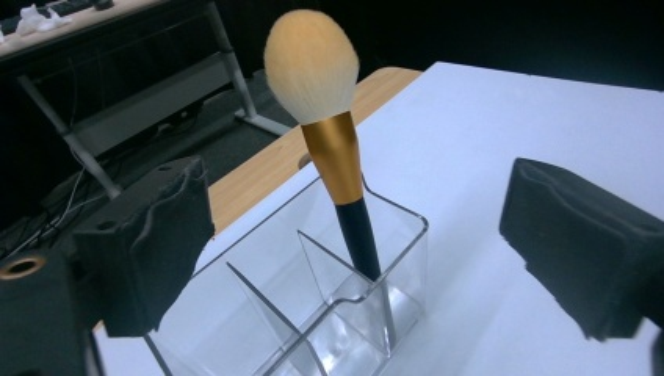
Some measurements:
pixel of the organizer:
(392, 298)
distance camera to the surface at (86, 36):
31.7in
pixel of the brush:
(332, 148)
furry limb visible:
no
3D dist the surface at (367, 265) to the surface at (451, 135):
9.4in
